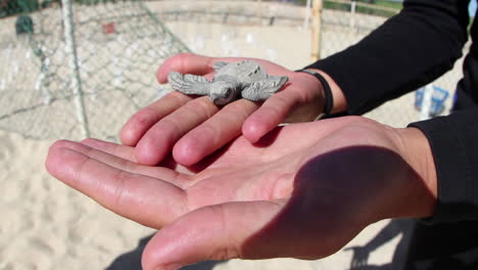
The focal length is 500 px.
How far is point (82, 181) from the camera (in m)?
0.251
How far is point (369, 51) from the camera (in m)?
0.350
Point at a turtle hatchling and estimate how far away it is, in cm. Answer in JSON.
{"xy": [230, 82], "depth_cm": 34.0}
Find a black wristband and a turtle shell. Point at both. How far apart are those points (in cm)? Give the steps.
Black wristband: at (326, 91), depth ≈ 35.1 cm
Turtle shell: at (242, 72), depth ≈ 36.4 cm
Offset in the image plane ≈ 6.0 cm
Depth offset = 36.4 - 35.1 = 1.3 cm
Total distance = sqrt(offset in the image plane^2 + depth offset^2) = sqrt(6.0^2 + 1.3^2) = 6.1 cm
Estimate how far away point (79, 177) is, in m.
0.252
